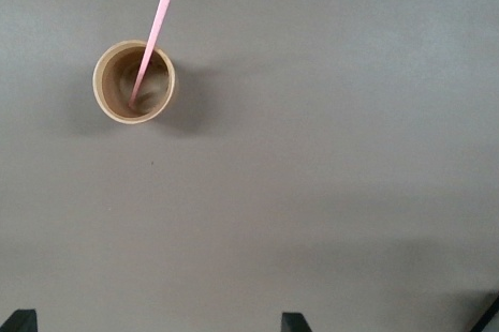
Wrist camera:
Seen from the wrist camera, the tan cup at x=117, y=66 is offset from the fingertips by 0.07 metres left.
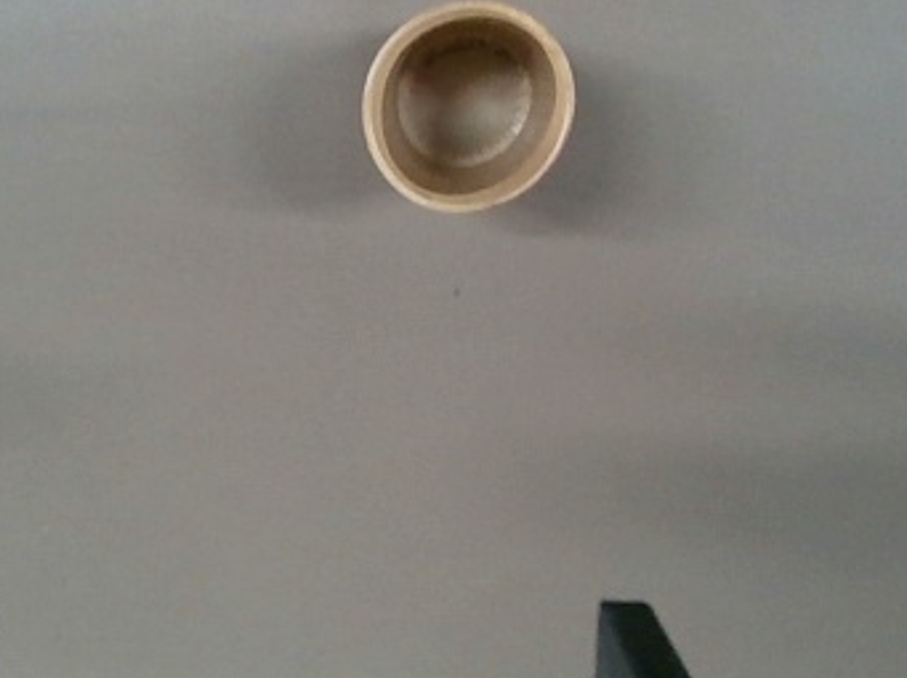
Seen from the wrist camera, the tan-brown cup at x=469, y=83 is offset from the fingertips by 0.06 metres right.
